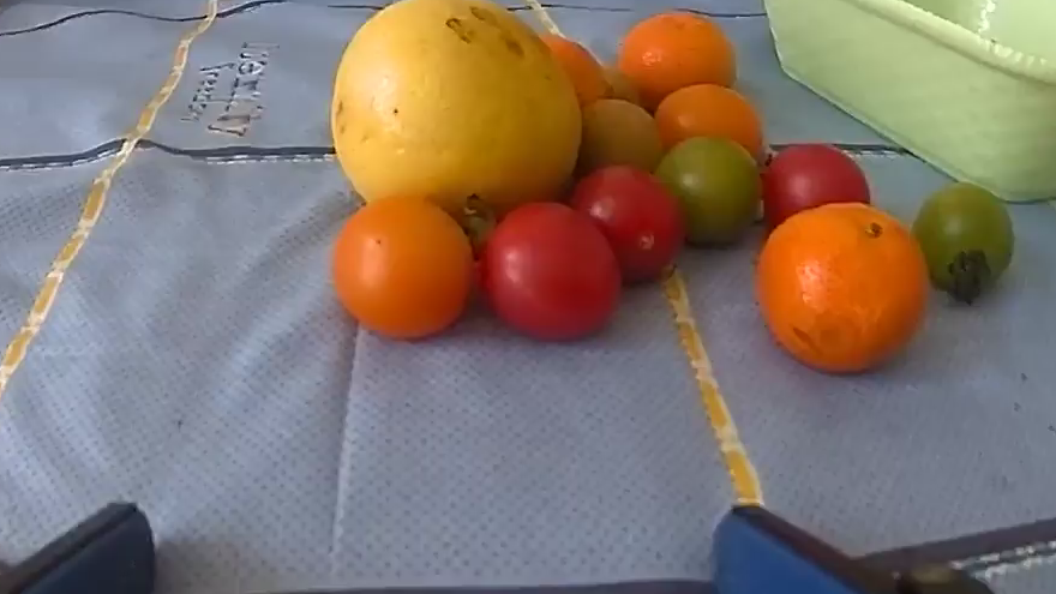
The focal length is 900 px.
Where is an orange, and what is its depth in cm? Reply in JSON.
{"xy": [840, 279], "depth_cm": 17.6}
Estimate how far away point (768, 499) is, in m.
0.16
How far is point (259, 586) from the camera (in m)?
0.15
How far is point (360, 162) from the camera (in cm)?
21.2
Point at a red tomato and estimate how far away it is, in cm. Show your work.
Pixel: (627, 203)
Opposite edges: (601, 170), (668, 266)
Apparent span = sqrt((668 - 601)^2 + (266 - 170)^2) = 117 px
True span ≈ 2.8 cm
Distance from the camera = focal length * true span / apparent span = 900 * 2.8 / 117 = 21.5 cm
